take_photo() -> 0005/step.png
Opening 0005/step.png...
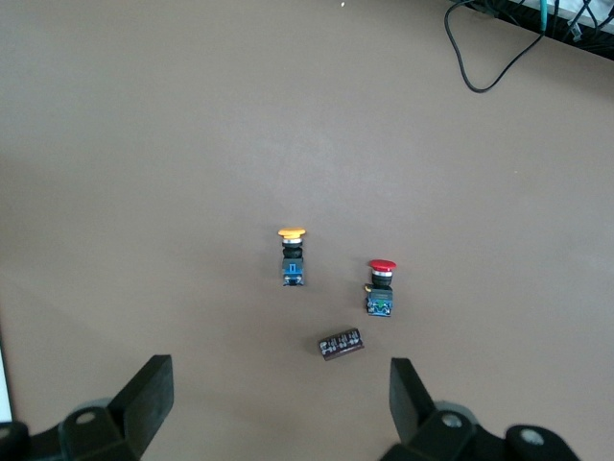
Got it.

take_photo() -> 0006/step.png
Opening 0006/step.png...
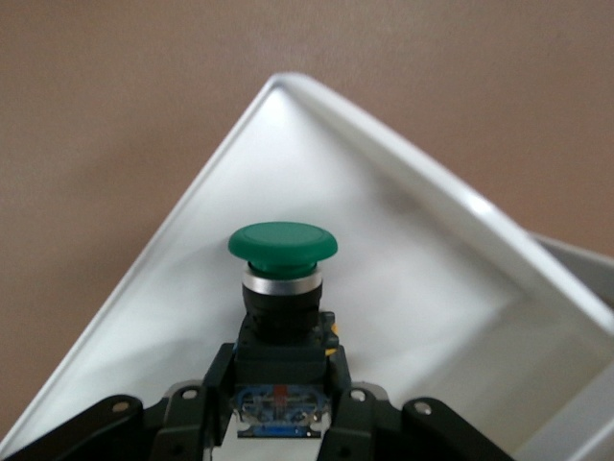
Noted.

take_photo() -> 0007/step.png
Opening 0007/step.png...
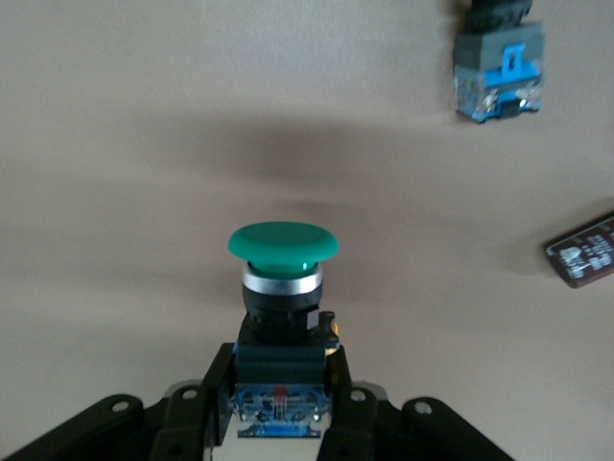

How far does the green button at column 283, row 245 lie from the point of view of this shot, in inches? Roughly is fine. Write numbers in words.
five inches
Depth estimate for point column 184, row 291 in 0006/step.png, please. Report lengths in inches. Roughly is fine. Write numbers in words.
seven inches
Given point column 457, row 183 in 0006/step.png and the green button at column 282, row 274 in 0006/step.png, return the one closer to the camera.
the green button at column 282, row 274 in 0006/step.png
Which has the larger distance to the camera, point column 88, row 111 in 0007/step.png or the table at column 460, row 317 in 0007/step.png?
the table at column 460, row 317 in 0007/step.png
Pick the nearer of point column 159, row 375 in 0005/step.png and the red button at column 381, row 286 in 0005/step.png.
point column 159, row 375 in 0005/step.png
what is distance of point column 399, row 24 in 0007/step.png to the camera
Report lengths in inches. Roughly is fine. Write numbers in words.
seven inches
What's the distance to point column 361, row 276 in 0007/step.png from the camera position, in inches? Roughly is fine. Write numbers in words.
ten inches
